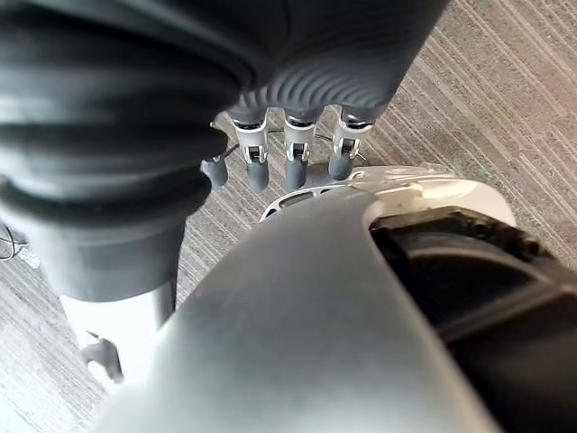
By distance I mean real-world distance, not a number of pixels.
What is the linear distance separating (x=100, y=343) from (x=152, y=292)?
0.065ft

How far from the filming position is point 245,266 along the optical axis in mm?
79

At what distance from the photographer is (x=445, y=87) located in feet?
1.801

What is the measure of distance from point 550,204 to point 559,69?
0.258 m

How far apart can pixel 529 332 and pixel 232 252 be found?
82mm

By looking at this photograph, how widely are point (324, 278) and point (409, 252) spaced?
53mm

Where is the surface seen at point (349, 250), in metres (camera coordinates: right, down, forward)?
(0.021, 0.006, 0.081)

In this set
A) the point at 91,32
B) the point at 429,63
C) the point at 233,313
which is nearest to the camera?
the point at 91,32

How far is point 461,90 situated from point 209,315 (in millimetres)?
676

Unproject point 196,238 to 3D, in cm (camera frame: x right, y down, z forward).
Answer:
(-18.1, 1.7, 64.2)

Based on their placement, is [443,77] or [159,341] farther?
[443,77]

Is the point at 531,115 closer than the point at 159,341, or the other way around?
the point at 159,341

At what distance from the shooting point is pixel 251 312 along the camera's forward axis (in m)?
0.060

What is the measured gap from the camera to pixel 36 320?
771mm

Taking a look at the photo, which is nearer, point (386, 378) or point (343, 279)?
point (386, 378)

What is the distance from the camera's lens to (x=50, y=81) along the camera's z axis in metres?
0.037

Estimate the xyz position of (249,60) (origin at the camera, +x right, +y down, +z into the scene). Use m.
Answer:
(-0.005, -0.032, 0.054)

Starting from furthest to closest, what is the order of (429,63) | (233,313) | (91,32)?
1. (429,63)
2. (233,313)
3. (91,32)

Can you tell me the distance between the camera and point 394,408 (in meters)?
0.041

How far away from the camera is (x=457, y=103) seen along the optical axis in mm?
553

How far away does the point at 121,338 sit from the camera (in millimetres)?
68

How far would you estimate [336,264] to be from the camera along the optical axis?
0.242 ft

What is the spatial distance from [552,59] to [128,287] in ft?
2.617
